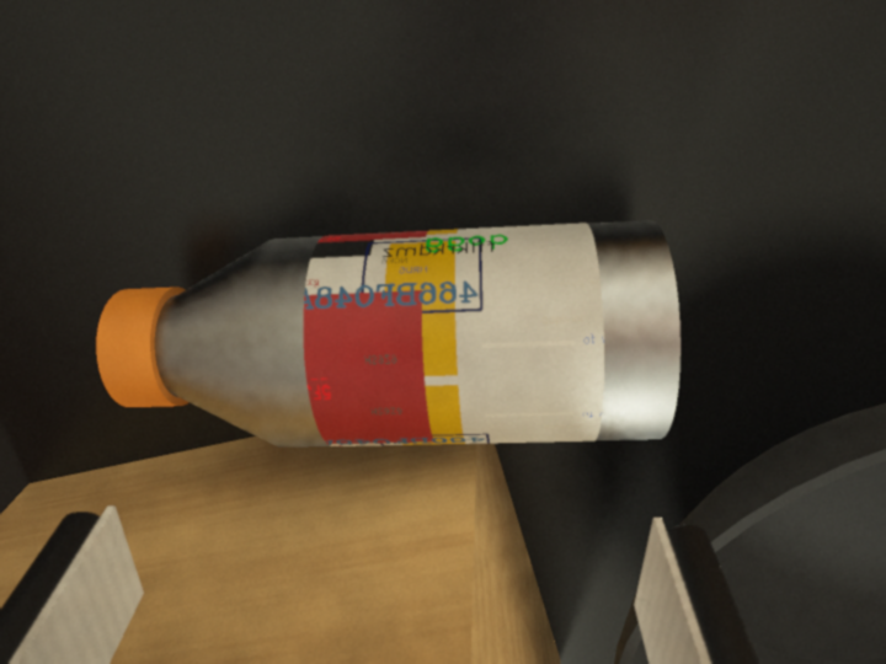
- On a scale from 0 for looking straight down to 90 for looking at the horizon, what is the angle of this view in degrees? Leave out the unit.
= 27
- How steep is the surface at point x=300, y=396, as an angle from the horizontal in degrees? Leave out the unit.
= 1
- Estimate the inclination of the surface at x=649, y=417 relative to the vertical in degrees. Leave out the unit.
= 71
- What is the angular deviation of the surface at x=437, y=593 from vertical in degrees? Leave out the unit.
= 0
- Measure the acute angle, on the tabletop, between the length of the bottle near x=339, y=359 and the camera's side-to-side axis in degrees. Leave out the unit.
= 4
